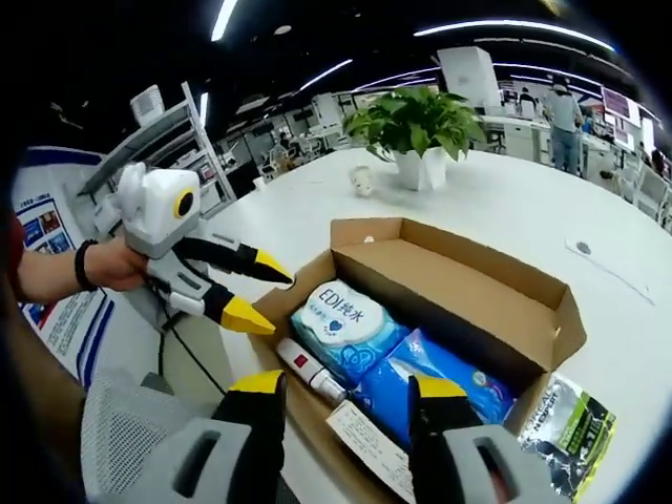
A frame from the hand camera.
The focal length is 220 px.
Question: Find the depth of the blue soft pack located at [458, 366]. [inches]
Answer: about 6.4 in

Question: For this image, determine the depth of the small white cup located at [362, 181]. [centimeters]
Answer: about 62.8 cm

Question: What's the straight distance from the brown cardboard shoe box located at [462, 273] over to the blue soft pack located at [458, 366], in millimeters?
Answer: about 143 mm

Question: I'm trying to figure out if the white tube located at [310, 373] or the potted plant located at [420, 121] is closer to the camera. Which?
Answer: the white tube

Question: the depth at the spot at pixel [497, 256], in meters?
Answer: about 0.256 m

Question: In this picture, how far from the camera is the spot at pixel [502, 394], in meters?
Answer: about 0.129 m

